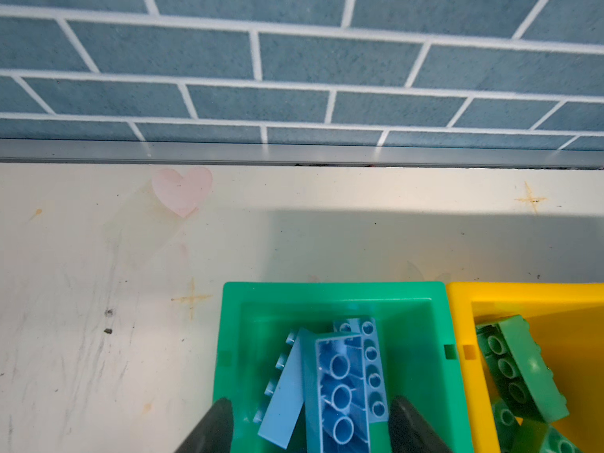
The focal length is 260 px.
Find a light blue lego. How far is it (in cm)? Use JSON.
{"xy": [375, 408], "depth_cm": 17.1}
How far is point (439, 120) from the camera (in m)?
0.262
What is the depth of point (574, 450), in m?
0.156
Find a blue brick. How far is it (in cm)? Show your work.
Location: (296, 58)
Endpoints: (261, 56), (412, 64)
Span in pixels = √((412 - 261)² + (64 - 56)²) = 151 px
Real span ≈ 11.7 cm
Distance from the camera = focal length × real span / span in pixels = 260 × 11.7 / 151 = 20.1 cm
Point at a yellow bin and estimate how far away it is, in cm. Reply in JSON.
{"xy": [595, 331], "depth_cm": 16.9}
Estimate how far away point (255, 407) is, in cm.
17.3
